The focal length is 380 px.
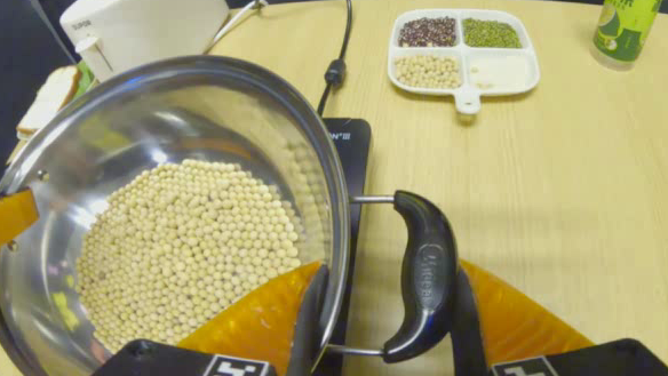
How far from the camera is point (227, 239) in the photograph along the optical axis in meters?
0.221

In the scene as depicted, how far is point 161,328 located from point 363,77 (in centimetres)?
32.3

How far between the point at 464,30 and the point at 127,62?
38.7 cm

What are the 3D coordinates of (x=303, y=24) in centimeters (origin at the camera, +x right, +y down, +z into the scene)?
(-4.6, -24.4, 44.4)

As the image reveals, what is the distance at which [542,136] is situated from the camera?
29.0 cm

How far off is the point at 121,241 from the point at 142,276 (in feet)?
0.122

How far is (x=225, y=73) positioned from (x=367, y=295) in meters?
0.191

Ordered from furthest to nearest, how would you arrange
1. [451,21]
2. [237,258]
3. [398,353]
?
[451,21] > [237,258] > [398,353]

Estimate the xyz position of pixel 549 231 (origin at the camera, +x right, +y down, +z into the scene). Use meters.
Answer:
(0.161, 0.044, 0.245)

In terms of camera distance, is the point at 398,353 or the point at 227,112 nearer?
the point at 398,353

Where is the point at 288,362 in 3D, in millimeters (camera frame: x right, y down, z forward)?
(-13, 53, 87)

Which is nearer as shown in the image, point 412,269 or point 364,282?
point 412,269

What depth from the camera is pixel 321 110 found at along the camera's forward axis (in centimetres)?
34.6

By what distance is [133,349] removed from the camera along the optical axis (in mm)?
77

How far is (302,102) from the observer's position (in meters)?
0.176

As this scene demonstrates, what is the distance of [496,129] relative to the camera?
0.304 meters

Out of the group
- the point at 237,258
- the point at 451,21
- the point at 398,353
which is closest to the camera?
the point at 398,353

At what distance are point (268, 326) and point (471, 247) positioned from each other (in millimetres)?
191

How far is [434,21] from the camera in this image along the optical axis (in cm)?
38.0

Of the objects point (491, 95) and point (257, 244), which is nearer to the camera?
point (257, 244)

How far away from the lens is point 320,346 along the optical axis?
0.109m

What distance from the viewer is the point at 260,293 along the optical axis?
5.08 inches

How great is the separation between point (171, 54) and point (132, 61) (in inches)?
2.03
